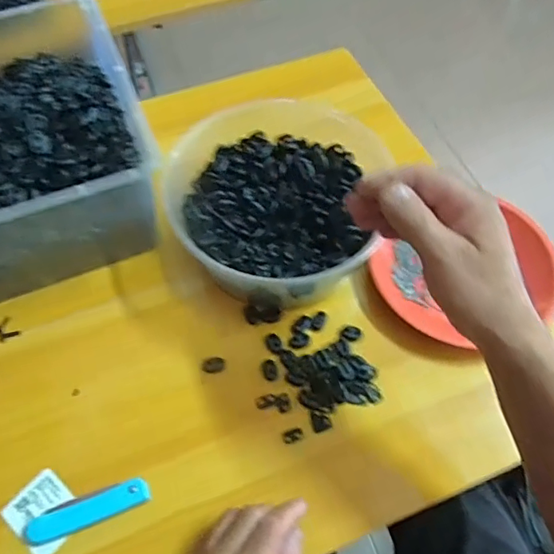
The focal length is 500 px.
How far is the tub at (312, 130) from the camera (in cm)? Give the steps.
Edges: (165, 162), (395, 162)
Physical span across the line of sight ≈ 24.4 cm
Span in pixels = 395 − 165 = 230 px
Distance = focal length × physical span / span in pixels = 500 × 24.4 / 230 = 53.0 cm
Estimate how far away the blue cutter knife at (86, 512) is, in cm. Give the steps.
Edges: (23, 537), (148, 486)
Physical span across the line of sight ≈ 11.4 cm
Span in pixels = √((148 − 23)² + (537 − 486)²) = 135 px
Distance = focal length × physical span / span in pixels = 500 × 11.4 / 135 = 42.2 cm
